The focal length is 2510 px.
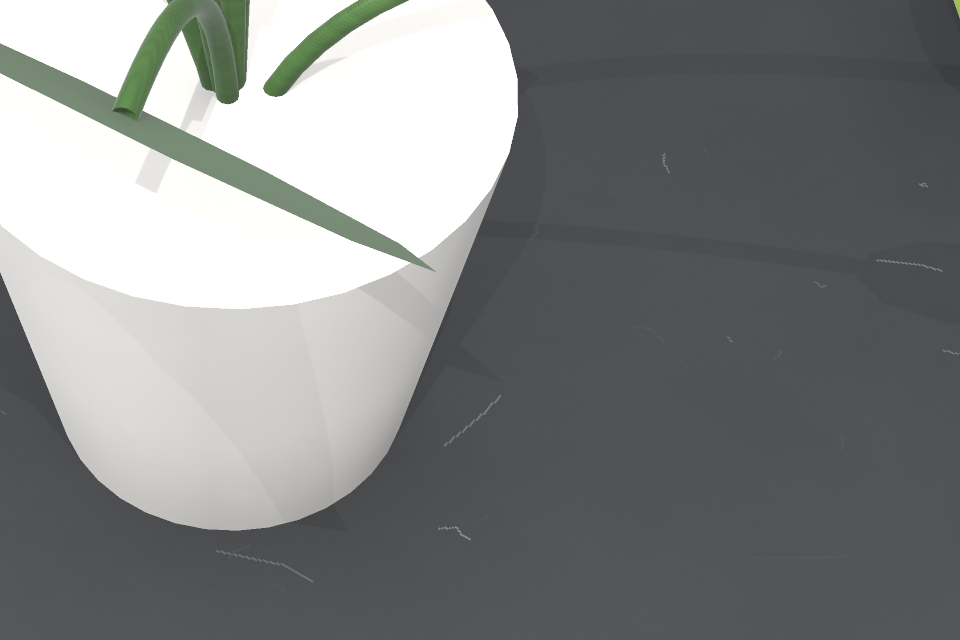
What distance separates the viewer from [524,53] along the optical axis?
0.569 meters

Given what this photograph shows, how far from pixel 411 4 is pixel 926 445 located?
145 millimetres

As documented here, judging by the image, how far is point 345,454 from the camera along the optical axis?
47.2cm

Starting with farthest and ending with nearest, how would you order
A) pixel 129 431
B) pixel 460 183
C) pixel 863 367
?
pixel 863 367 > pixel 129 431 > pixel 460 183

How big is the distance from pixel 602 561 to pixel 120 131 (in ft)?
0.595

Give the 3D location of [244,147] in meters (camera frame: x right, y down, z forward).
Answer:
(-0.040, -0.029, 0.427)

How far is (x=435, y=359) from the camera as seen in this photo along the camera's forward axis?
1.689 feet

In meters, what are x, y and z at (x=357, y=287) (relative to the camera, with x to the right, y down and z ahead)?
(-0.020, -0.005, 0.410)

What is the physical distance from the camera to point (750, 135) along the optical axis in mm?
559

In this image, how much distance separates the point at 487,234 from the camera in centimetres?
53.6

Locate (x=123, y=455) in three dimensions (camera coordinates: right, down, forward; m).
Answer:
(-0.066, 0.025, 0.467)

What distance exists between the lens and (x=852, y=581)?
490mm

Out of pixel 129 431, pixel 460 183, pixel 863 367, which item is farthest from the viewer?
pixel 863 367

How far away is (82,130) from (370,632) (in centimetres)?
11.4

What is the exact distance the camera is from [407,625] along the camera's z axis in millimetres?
476

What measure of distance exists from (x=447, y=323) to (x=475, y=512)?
47 mm

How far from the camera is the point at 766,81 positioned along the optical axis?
570mm

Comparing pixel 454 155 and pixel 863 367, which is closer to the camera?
pixel 454 155

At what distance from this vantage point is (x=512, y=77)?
0.442 m

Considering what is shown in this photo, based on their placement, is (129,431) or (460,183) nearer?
(460,183)

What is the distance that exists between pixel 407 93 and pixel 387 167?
0.058 feet

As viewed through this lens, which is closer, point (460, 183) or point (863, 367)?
point (460, 183)

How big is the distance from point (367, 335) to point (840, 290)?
143 mm
